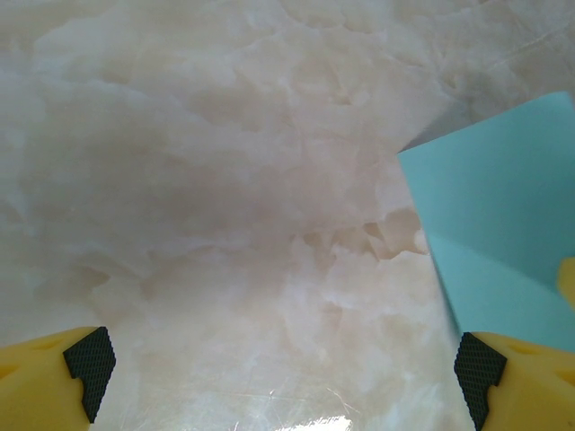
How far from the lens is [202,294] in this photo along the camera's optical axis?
148 millimetres

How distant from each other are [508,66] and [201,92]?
0.750ft

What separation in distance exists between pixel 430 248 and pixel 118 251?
164 mm

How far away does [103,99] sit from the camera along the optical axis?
14.0 centimetres

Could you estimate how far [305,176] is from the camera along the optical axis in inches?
6.86

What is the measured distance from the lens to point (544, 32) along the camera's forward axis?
10.88 inches

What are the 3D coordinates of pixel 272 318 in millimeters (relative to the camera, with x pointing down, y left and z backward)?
(45, 4, -160)

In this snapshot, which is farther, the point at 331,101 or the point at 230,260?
the point at 331,101

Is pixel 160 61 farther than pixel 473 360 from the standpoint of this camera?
Yes

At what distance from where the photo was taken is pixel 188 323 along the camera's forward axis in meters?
0.145

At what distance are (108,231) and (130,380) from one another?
58mm

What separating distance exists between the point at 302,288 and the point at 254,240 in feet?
0.108

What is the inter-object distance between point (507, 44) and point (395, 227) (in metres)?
0.177

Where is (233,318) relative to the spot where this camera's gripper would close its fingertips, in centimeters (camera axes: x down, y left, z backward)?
(0.9, 2.2, -5.9)

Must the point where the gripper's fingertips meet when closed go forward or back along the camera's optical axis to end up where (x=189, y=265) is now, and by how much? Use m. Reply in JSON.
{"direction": "forward", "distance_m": 0.053}

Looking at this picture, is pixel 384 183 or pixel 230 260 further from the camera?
pixel 384 183

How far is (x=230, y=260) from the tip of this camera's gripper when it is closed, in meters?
0.067

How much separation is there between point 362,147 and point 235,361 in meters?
0.124

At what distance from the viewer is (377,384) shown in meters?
0.180

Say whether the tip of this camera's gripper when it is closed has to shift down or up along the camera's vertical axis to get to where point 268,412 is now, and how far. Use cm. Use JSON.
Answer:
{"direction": "down", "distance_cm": 5.2}

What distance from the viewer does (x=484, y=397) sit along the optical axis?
8.2cm

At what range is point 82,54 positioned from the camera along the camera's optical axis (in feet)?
0.452

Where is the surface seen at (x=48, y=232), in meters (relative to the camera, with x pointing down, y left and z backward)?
(0.005, 0.085, -0.128)

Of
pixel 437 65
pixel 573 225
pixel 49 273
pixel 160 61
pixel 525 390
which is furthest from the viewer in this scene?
pixel 437 65

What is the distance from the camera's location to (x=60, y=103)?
5.24 inches

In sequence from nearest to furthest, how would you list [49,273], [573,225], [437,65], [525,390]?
[525,390], [49,273], [573,225], [437,65]

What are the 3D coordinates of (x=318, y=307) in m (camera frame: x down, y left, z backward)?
(0.043, -0.018, -0.170)
